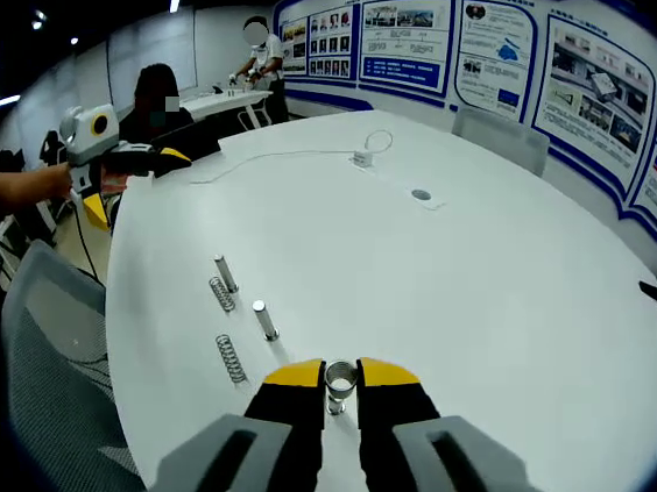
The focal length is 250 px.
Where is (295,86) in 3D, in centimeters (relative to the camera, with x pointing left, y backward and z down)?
(61.9, -359.9, -277.4)

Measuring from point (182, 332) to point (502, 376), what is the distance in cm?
36.7

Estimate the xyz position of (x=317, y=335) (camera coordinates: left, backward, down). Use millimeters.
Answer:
(12, -246, 94)

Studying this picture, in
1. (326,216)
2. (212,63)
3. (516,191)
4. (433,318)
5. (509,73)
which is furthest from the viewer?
(212,63)

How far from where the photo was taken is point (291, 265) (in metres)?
0.32

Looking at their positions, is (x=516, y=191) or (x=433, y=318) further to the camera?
(x=516, y=191)

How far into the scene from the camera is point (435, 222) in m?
0.39

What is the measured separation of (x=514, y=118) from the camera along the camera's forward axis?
1.31 m

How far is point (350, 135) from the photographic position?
74.1 cm

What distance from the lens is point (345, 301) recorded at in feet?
0.91

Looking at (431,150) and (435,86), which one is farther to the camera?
(435,86)

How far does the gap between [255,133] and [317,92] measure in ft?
10.15

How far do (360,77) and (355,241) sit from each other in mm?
2914

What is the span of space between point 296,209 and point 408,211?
0.20 m

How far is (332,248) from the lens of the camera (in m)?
0.34

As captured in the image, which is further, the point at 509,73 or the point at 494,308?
the point at 509,73

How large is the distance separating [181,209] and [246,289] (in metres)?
0.28

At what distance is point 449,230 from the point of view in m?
0.37

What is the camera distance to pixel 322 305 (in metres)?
0.27

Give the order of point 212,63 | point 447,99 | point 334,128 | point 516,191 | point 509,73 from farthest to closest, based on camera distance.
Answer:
1. point 212,63
2. point 447,99
3. point 509,73
4. point 334,128
5. point 516,191

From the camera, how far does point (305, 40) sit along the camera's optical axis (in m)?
2.78

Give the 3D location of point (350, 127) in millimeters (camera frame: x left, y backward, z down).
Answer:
(-74, -823, -436)

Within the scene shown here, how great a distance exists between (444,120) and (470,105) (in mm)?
322
